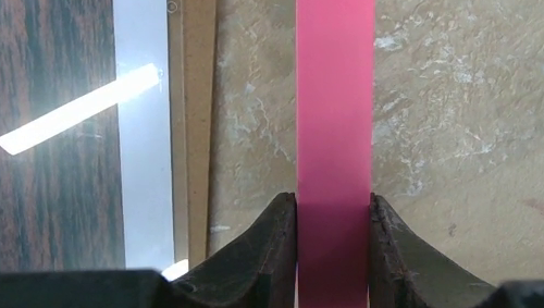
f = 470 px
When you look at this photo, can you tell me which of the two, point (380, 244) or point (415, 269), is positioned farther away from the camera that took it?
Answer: Point (380, 244)
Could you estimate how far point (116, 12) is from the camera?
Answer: Approximately 148 mm
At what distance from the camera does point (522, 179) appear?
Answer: Approximately 166 mm
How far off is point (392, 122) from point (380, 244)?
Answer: Approximately 67 mm
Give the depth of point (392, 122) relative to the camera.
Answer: Approximately 161 mm
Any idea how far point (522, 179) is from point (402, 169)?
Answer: Approximately 47 mm
